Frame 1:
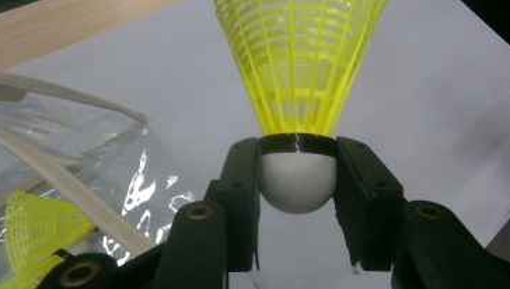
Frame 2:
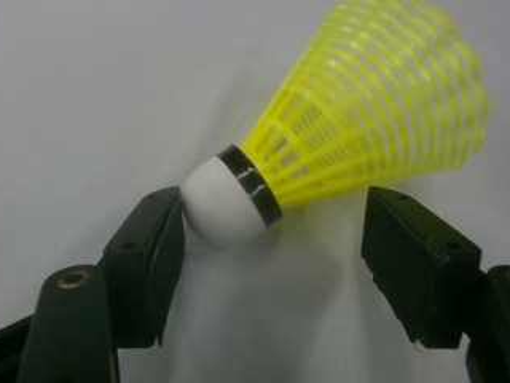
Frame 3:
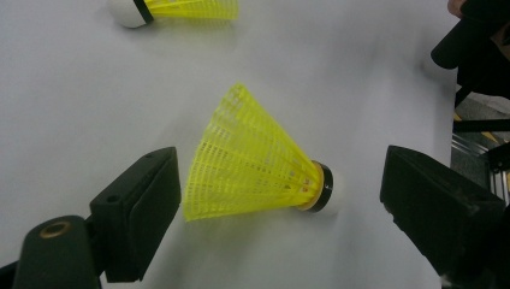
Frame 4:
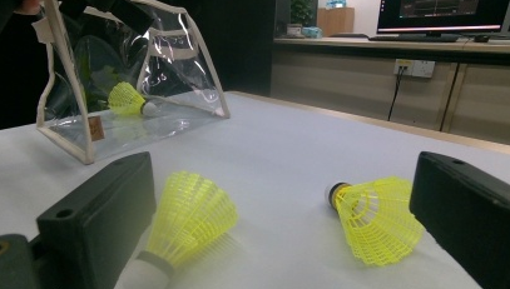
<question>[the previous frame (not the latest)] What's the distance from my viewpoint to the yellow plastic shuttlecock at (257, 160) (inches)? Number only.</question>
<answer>4.5</answer>
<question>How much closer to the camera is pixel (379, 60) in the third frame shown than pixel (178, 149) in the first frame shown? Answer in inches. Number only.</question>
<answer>4.9</answer>
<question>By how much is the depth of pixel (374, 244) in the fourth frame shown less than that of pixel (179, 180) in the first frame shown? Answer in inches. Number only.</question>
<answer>5.3</answer>
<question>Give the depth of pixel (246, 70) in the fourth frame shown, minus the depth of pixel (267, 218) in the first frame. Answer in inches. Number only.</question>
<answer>32.7</answer>
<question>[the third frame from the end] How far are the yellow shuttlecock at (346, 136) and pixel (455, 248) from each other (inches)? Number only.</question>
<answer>1.4</answer>
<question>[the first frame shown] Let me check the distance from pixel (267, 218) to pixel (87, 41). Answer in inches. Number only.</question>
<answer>12.2</answer>
